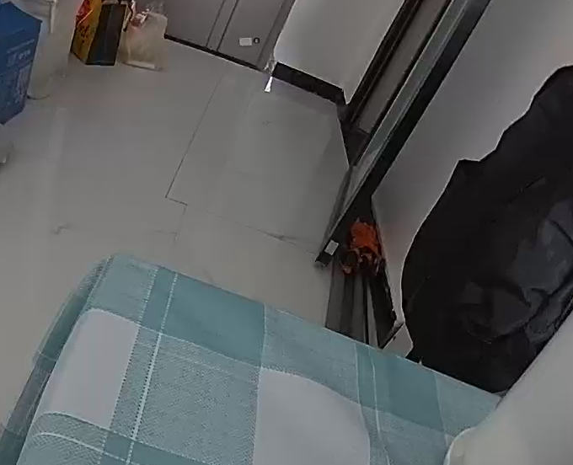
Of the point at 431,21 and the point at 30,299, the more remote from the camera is the point at 431,21.
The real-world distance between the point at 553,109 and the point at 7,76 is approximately 43.6 in.
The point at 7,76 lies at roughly 42.3 in from the camera.
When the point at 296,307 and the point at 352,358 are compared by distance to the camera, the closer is the point at 352,358.
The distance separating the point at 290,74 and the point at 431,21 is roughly 33.1 in.
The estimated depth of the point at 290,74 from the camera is 96.7 in.
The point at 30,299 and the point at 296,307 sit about 20.6 in from each other.
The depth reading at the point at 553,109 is 22.1 in.
